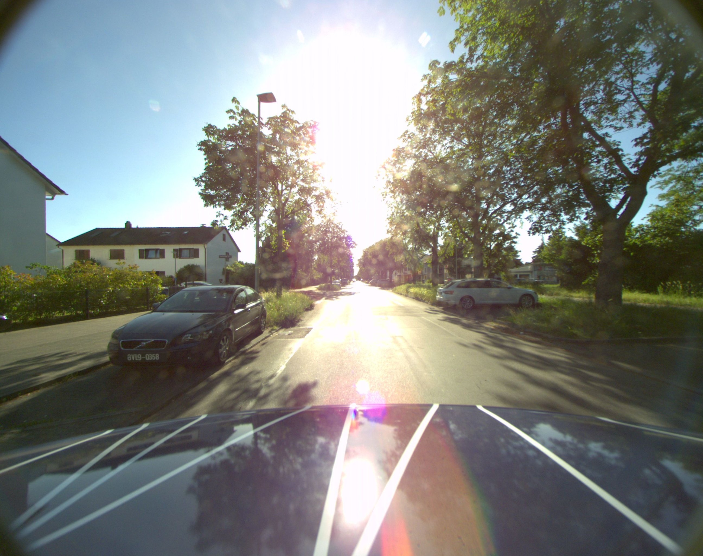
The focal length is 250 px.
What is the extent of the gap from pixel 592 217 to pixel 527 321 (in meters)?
3.62

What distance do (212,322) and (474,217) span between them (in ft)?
50.2

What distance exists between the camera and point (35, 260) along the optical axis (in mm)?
12799

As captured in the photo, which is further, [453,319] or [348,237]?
[348,237]

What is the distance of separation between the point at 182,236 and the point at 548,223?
37.5 m

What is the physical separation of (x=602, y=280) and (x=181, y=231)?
41031 millimetres

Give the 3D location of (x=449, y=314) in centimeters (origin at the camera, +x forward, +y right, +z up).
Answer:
(1185, 464, -161)

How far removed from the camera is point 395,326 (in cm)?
873

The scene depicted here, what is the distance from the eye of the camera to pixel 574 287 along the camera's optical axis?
1881 cm

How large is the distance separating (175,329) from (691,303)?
19067 millimetres

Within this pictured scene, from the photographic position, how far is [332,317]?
10997mm

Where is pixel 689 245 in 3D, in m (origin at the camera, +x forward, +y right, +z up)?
(12.00, 16.37, 1.73)

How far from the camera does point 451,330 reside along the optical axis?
815cm

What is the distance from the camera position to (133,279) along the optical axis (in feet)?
36.5

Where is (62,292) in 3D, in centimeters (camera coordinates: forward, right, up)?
(826, -972, -40)

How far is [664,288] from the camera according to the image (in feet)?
43.1

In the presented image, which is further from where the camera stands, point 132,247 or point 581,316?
point 132,247

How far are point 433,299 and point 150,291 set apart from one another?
14.7m

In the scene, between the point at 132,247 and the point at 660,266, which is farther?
the point at 132,247

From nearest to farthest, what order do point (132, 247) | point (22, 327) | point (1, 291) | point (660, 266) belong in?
point (1, 291) → point (22, 327) → point (660, 266) → point (132, 247)

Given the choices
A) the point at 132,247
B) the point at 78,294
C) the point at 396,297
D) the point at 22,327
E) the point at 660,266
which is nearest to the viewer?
the point at 22,327

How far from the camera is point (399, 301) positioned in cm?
1818

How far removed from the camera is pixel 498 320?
9.75 meters
